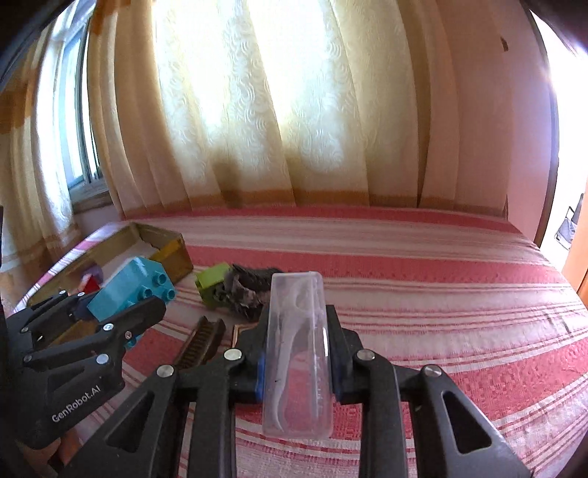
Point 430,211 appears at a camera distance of sixteen inches.
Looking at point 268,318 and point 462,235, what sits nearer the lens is point 268,318.
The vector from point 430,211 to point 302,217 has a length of eleven inches.
